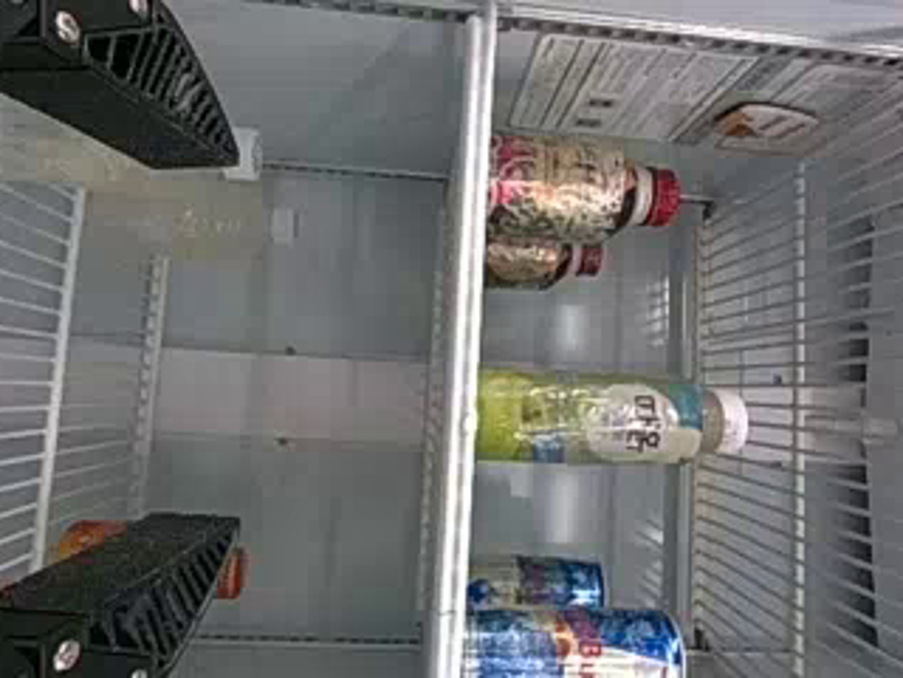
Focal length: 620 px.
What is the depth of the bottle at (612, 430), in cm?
36.9
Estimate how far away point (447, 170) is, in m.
0.61
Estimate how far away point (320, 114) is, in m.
0.51
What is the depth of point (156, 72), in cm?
14.2
